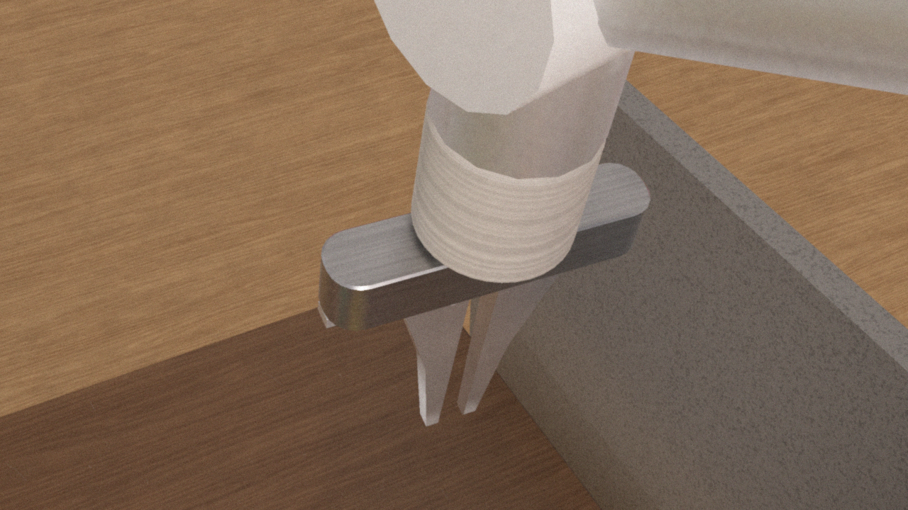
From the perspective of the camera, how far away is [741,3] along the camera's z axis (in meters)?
0.27

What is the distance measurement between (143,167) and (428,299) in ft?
7.07

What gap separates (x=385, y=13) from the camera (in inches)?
13.80

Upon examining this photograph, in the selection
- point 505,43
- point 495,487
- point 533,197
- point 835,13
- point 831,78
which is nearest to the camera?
point 835,13

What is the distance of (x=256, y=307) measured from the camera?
2.20 m

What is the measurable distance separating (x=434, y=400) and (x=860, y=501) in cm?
26.0

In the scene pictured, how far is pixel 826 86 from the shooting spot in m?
2.75

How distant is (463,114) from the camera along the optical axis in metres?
0.37

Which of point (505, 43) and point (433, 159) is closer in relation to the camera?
point (505, 43)

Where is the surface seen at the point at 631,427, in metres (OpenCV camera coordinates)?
(0.121, 0.117, 0.852)

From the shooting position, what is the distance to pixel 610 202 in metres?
0.45

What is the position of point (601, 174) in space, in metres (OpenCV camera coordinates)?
(0.054, -0.030, 0.460)

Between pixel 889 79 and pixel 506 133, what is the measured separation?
130 mm

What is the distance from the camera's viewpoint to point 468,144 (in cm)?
37.5

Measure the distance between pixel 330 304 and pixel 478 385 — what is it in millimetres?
117

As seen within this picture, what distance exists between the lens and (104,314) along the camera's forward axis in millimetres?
2183

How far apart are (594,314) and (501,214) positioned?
46.8 cm

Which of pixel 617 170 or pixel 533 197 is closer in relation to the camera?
pixel 533 197

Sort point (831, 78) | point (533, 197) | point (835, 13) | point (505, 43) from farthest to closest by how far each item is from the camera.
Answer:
1. point (533, 197)
2. point (505, 43)
3. point (831, 78)
4. point (835, 13)

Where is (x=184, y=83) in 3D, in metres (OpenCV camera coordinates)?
(-0.585, -0.374, 2.720)

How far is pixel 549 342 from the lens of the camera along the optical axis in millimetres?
929

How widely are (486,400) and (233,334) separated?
1.34m

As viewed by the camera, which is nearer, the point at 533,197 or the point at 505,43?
the point at 505,43
